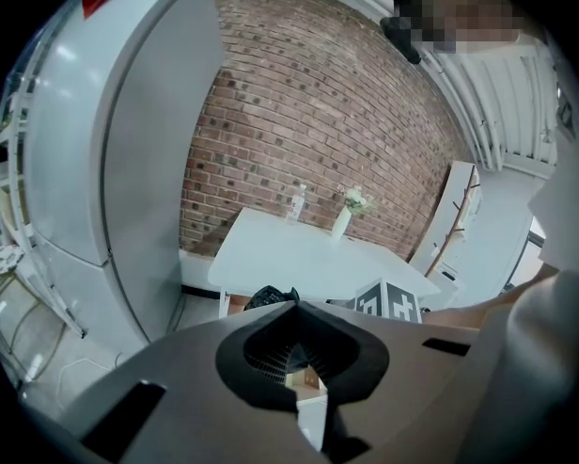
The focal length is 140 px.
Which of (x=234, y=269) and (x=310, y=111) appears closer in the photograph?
(x=234, y=269)

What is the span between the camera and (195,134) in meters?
0.577

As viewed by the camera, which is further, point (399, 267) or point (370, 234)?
point (370, 234)

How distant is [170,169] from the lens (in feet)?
1.518

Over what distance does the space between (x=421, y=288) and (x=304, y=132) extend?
1.071m

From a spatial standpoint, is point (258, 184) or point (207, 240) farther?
point (207, 240)

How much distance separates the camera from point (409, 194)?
99.9 centimetres

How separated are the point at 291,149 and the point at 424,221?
1.574 metres

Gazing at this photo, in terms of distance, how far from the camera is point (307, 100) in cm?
61.1

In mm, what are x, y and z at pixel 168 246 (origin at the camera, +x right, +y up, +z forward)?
(-615, -71, 604)

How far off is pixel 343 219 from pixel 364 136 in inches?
22.31

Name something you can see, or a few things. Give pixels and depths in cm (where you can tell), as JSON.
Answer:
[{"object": "brick wall", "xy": [340, 114], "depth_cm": 66.9}, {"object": "clear bottle", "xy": [294, 202]}]

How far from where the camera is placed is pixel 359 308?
0.534 feet

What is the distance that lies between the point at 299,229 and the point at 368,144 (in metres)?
0.726

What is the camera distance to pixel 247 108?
0.582 m

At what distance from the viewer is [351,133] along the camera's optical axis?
725 mm

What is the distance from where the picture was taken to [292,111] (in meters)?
0.628

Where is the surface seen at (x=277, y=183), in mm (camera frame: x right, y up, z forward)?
(-67, 275, 775)
